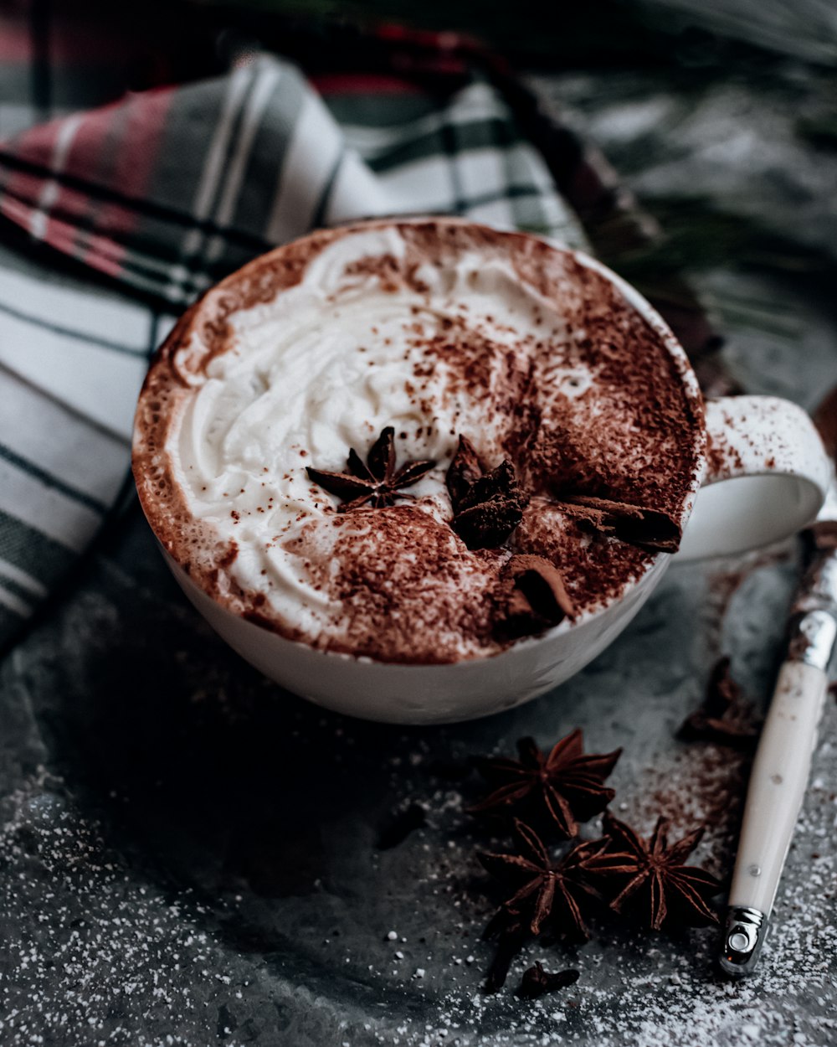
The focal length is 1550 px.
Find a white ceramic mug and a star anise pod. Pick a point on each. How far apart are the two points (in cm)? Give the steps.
White ceramic mug: at (719, 519), depth ≈ 30.7 cm
Star anise pod: at (551, 782), depth ≈ 30.4 cm
Difference in the image plane ≈ 6.1 cm
Depth difference = 30.7 - 30.4 = 0.3 cm
Distance = √(difference in the image plane² + depth difference²) = √(6.1² + 0.3²) = 6.1 cm
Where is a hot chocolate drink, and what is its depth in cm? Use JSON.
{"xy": [418, 440], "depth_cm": 29.4}
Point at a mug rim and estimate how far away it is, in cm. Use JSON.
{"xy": [433, 219], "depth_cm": 32.4}
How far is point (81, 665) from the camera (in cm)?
32.5
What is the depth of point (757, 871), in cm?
28.5
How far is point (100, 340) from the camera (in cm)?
35.1
